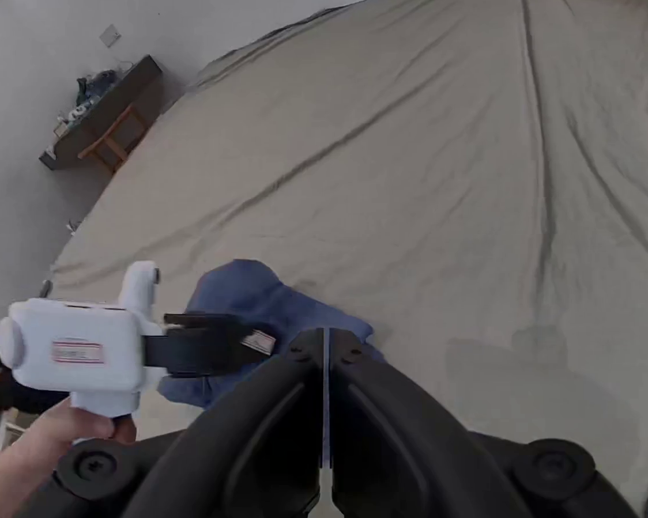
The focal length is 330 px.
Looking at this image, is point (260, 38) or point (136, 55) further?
point (136, 55)

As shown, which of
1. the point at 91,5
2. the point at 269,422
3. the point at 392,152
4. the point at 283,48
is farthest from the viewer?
the point at 91,5

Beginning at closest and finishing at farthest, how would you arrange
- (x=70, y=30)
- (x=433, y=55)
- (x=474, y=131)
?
1. (x=474, y=131)
2. (x=433, y=55)
3. (x=70, y=30)

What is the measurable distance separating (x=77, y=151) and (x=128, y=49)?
2.178 ft

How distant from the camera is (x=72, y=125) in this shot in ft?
4.120

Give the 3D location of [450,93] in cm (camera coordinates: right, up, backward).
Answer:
(22.5, 28.2, -49.3)

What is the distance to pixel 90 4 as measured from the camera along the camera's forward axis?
1.121 metres

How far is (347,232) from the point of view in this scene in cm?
44.3

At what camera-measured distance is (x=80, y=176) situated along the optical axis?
195.4 centimetres

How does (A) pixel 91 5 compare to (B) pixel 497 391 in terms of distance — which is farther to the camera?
(A) pixel 91 5

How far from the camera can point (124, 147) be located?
4.820ft

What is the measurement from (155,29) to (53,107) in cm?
114.2

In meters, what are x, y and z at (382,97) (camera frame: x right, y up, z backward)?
(0.116, 0.311, -0.575)

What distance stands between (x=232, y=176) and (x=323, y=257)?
0.337 m

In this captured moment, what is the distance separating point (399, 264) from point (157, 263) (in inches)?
18.77

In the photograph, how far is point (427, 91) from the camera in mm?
523

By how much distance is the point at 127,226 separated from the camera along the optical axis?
2.540 ft

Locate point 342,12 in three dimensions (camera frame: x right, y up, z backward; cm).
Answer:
(7.3, 92.6, -100.0)

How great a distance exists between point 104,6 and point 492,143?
78.85 inches

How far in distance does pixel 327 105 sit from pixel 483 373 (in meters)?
0.587

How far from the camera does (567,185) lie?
31.9 centimetres

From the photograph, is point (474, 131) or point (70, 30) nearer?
point (474, 131)

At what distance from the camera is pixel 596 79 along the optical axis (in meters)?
0.353
